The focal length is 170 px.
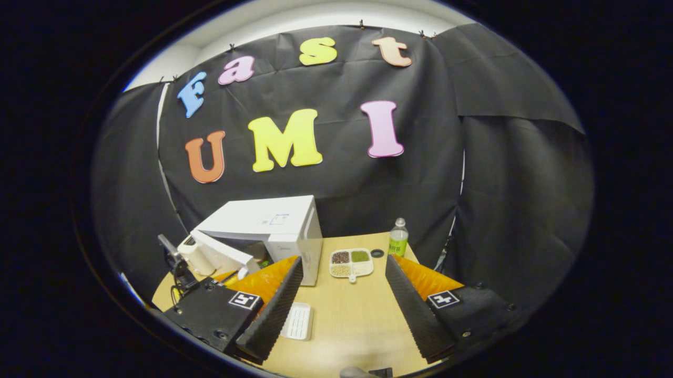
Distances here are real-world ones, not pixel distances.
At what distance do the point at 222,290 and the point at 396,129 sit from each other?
2.668ft

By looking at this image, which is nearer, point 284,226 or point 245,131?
point 284,226

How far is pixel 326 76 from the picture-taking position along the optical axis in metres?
0.616

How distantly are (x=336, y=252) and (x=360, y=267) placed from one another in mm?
144

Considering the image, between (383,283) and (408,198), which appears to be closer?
(383,283)

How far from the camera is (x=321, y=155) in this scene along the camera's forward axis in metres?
0.775

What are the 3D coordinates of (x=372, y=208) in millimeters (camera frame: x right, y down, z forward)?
(170, 88, 853)

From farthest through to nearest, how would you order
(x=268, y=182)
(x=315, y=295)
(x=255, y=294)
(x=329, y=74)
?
(x=268, y=182), (x=329, y=74), (x=315, y=295), (x=255, y=294)

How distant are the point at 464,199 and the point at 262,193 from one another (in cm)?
111.3

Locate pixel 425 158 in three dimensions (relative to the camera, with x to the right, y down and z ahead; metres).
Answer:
(0.428, -0.194, 0.742)

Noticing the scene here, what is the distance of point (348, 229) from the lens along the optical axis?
898mm

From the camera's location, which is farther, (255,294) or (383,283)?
(383,283)

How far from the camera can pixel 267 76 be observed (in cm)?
60.1

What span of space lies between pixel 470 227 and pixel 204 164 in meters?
1.592

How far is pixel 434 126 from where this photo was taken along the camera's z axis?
26.48 inches

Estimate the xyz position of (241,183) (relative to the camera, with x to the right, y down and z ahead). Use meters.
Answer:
(-0.533, -0.060, 0.805)

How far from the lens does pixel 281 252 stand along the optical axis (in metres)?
0.401

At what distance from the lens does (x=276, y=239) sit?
15.42 inches

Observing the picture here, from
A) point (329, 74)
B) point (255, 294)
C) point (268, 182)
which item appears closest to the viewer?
point (255, 294)

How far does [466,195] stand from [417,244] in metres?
0.461

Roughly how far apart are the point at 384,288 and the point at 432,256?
2.501ft

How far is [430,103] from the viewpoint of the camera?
0.627m

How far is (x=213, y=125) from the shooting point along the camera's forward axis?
0.669 meters
